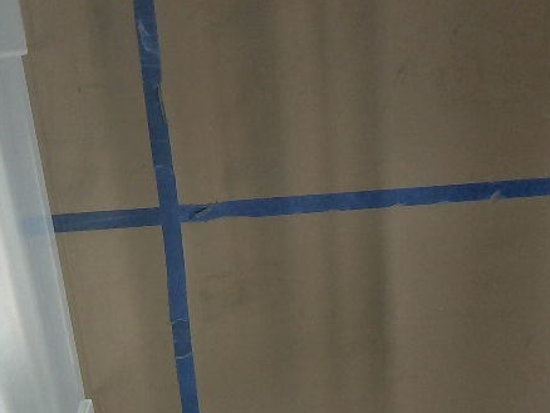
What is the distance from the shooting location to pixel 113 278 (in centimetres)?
31.5

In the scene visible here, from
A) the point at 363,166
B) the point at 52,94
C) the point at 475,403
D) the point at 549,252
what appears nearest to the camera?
the point at 52,94

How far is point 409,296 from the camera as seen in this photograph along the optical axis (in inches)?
13.02

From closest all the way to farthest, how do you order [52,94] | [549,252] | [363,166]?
[52,94] < [363,166] < [549,252]

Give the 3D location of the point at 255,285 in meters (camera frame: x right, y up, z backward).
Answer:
(-0.011, -0.044, -0.322)

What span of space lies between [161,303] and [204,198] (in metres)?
0.064

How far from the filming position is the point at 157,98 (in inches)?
11.51

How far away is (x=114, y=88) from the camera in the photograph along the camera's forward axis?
29.0cm

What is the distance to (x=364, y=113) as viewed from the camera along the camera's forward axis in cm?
30.2

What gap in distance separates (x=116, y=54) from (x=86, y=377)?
18.0 centimetres

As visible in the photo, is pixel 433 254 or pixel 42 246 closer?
pixel 42 246

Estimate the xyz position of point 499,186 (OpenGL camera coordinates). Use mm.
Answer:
(120, 11, -318)

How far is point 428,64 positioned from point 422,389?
0.187 meters

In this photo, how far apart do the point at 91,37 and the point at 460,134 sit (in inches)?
7.58

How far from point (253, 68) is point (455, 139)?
0.112 meters

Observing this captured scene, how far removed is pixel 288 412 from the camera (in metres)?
0.345

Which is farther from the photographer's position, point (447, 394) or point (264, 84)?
point (447, 394)

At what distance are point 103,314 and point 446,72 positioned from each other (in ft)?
0.732

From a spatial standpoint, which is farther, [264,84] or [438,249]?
[438,249]

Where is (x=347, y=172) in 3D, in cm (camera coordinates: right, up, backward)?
(3.8, 1.8, -31.0)

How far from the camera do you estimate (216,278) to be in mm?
319

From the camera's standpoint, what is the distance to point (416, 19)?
0.292 m

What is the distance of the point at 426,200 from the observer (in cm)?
31.7
